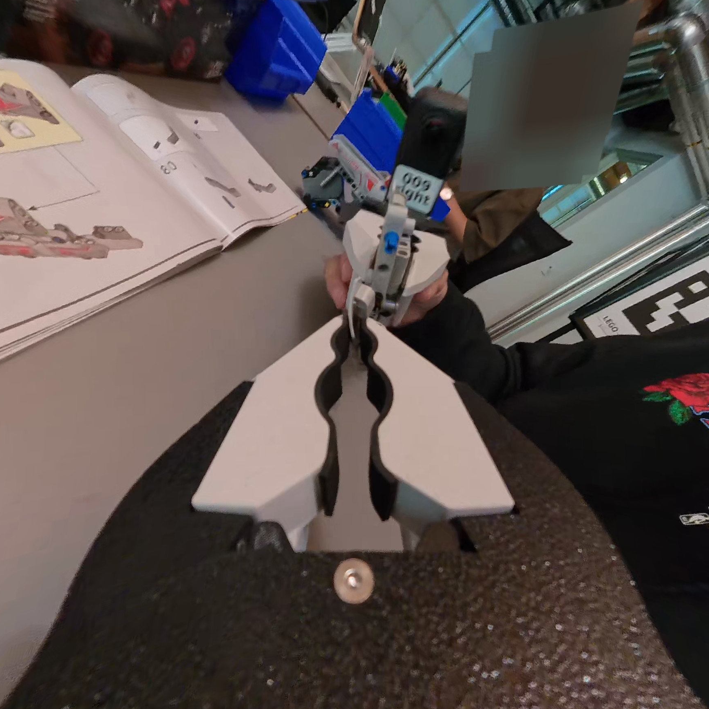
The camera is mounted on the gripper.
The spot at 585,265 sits 354 centimetres from the camera.
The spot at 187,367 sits 18 centimetres from the camera.
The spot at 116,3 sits 22 centimetres from the camera.
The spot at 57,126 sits 18 centimetres from the camera.
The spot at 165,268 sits 19 centimetres from the camera.
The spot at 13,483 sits 11 centimetres from the camera.
